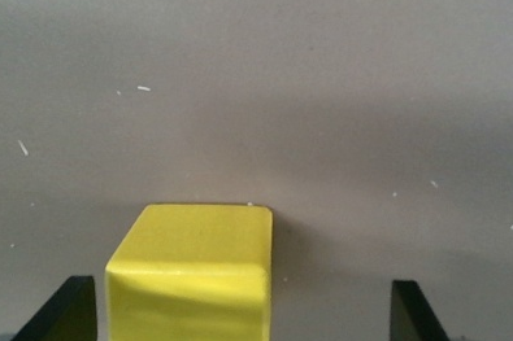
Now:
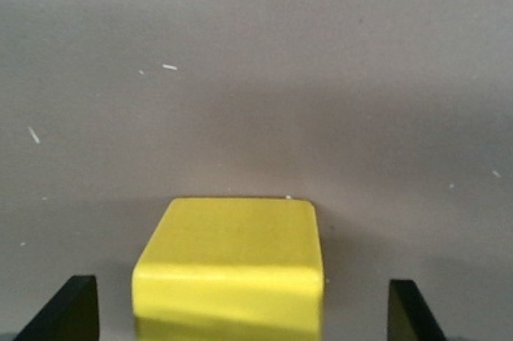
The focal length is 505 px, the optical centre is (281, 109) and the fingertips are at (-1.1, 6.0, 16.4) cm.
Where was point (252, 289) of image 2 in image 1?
[207, 283]
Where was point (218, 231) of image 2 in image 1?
[183, 233]
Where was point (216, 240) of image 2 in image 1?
[180, 241]
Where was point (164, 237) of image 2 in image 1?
[135, 239]
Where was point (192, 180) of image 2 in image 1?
[164, 189]
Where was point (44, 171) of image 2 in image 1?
[32, 180]
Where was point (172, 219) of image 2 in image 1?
[143, 223]
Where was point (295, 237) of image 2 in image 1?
[250, 239]
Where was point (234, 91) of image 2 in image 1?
[201, 109]
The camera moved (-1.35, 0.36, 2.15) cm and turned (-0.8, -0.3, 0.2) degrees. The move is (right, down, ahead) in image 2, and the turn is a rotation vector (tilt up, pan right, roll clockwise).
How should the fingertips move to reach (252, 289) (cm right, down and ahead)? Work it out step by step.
Match in image 1: (207, 283)
Lens distortion: small
Without the rotation = (207, 283) rotated by (0.8, 0.3, -0.2) degrees = (211, 275)
Parallax in x = 211 - 252 = -41 px
Pixels from centre = 211 - 281 = -70 px
Depth = (focal length * move right - pixels from centre * move ahead) / parallax = (505 * (-1.35) - (-70) * 2.15) / (-41) = (-681.75 - (-150.5)) / (-41) = -531.25 / (-41) = 13.0 cm
Right of the camera = (x - centre x) * depth / focal length = (252 - 281) * 13.0 / 505 = -0.7 cm
Down from the camera = (y - centre y) * depth / focal length = (289 - 109) * 13.0 / 505 = 4.6 cm
From the fingertips = (right, down, depth) - fingertips = (-0.7, 4.6, 13.0) - (-1.1, 6.0, 16.4) = (0.4, -1.4, -3.4) cm
Is that point where the fingertips would close? maybe
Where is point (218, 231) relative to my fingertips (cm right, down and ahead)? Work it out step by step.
Match in image 1: (183, 233)
Lens distortion: small
Without the rotation = (183, 233) rotated by (0.8, 0.3, -0.2) degrees = (186, 226)
Parallax in x = 186 - 218 = -32 px
Pixels from centre = 186 - 281 = -95 px
Depth = (focal length * move right - pixels from centre * move ahead) / parallax = (505 * (-1.35) - (-95) * 2.15) / (-32) = (-681.75 - (-204.25)) / (-32) = -477.5 / (-32) = 14.9 cm
Right of the camera = (x - centre x) * depth / focal length = (218 - 281) * 14.9 / 505 = -1.9 cm
Down from the camera = (y - centre y) * depth / focal length = (231 - 109) * 14.9 / 505 = 3.6 cm
From the fingertips = (right, down, depth) - fingertips = (-1.9, 3.6, 14.9) - (-1.1, 6.0, 16.4) = (-0.8, -2.4, -1.5) cm
Is that point where the fingertips would close? no
